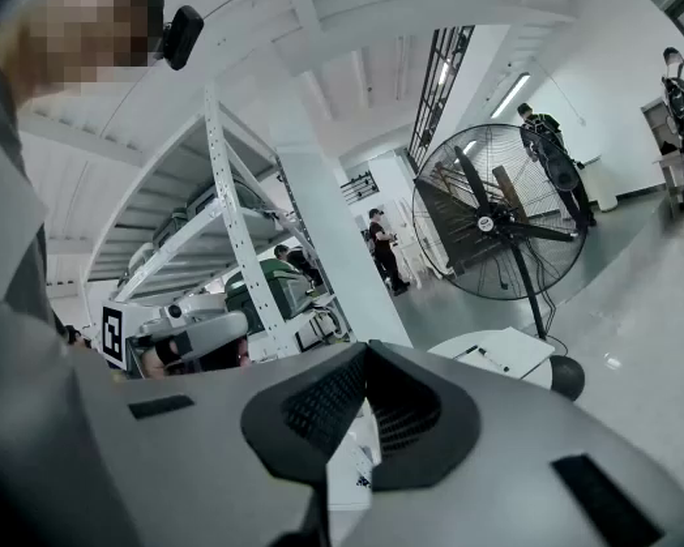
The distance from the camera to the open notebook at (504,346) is 0.477 m.
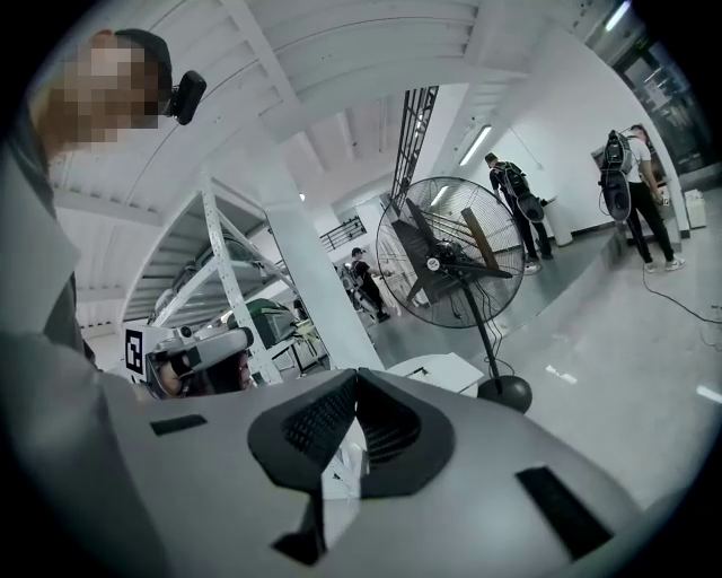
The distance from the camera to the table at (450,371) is 0.524 m.
